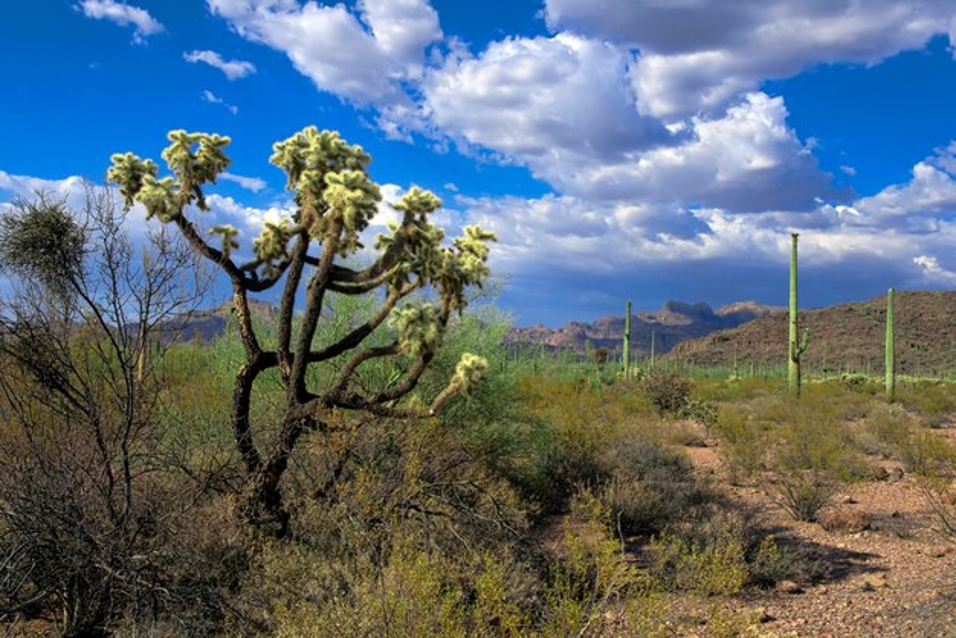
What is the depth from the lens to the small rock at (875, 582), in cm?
826.6
